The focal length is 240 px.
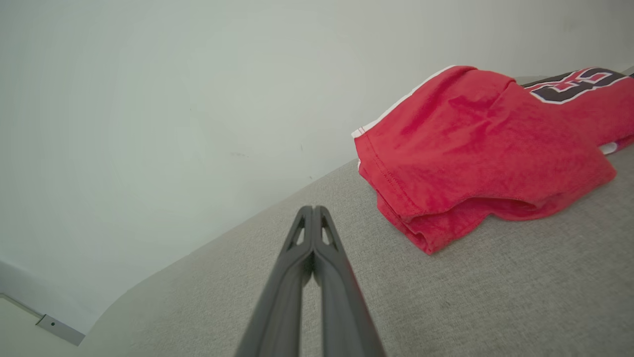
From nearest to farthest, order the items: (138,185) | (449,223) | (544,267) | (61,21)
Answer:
(544,267), (449,223), (61,21), (138,185)

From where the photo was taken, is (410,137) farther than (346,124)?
No

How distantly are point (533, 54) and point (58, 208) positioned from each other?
4.735 ft

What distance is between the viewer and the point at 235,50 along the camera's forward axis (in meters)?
0.571

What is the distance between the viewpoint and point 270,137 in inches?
26.22

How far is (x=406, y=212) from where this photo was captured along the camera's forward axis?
19.8 cm

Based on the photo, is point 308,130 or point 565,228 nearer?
point 565,228

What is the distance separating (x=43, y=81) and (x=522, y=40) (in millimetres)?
1180

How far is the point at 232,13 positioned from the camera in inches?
21.08

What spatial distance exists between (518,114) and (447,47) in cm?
47.5

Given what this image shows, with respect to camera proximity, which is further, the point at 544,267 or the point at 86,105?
the point at 86,105

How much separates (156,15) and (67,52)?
0.248m

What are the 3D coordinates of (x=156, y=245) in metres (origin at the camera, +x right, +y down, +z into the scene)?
(-0.558, 0.163, 0.858)

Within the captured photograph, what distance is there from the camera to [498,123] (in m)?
0.205

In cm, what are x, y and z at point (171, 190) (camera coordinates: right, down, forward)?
(-44.2, -2.8, 75.0)

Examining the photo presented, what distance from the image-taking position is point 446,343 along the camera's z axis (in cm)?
15.0

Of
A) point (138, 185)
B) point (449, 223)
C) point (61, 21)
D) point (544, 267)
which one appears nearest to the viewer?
point (544, 267)

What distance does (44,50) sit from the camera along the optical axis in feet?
1.799

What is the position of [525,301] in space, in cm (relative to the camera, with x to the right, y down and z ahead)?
(12.4, 6.0, 13.9)

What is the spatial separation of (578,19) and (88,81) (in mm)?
1192

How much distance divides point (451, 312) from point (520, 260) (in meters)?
0.056

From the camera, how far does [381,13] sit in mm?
528

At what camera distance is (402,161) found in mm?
224
